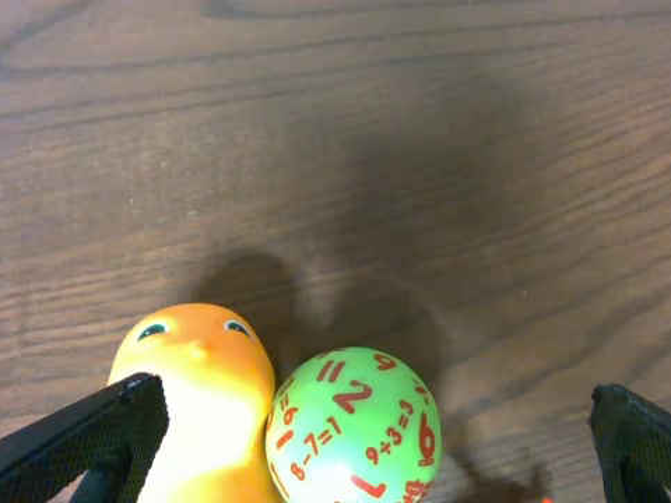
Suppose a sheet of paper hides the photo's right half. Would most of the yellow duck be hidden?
No
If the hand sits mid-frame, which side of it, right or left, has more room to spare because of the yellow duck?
Right
